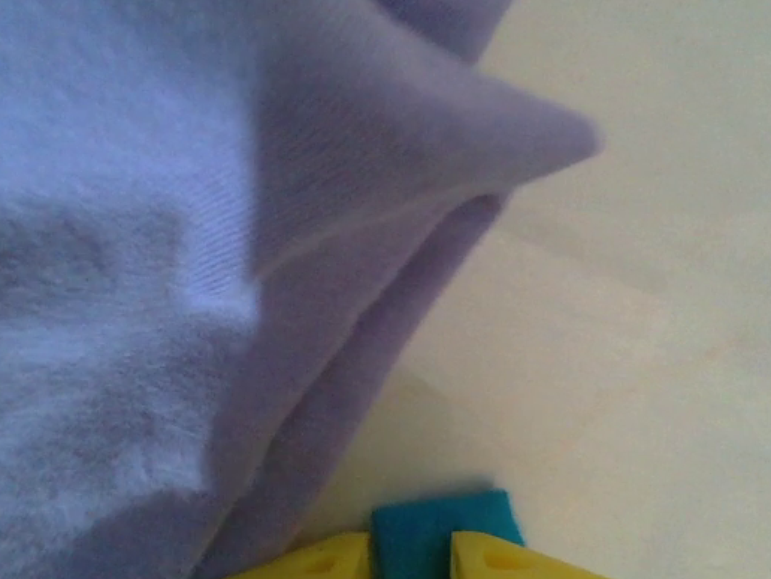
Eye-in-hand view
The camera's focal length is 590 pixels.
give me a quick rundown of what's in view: A soft lavender fabric with folds fills the left side, resting on a pale cream surface that's mostly bare on the right. At the bottom, two yellow gripper fingers poke in with a flat teal piece between and behind them. The image is a bit blurry, and light and shadow fall across the fabric.
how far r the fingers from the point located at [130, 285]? 6.2 centimeters
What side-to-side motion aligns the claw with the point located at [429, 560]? right: 0.3 centimeters
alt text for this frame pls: Close-up of soft, folded fabric on a pale surface, with gripper fingertips at the bottom edge.
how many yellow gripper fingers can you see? Two yellow fingers are visible.
